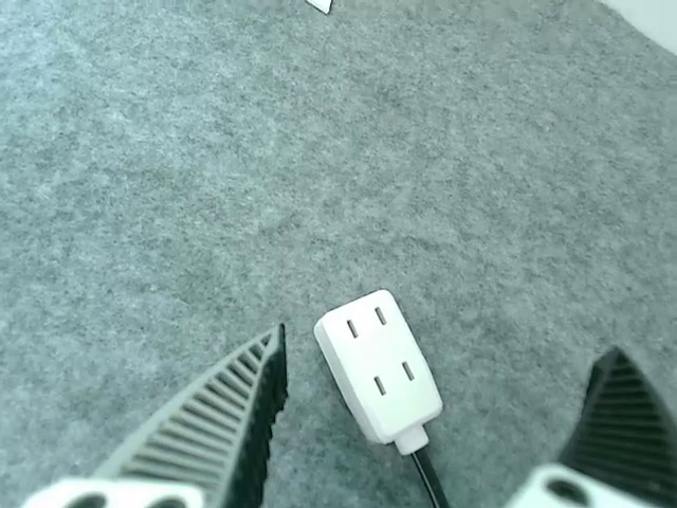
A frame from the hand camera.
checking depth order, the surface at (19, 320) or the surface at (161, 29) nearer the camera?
Pretty sure it's the surface at (19, 320).
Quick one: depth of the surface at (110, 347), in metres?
The camera is 0.142 metres from the surface at (110, 347).
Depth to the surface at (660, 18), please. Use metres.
Its depth is about 0.237 metres.
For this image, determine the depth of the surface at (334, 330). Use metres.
It's about 0.139 metres away.
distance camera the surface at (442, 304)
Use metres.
That's 0.167 metres.
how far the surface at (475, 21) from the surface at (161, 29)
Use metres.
About 0.137 metres, straight-line.
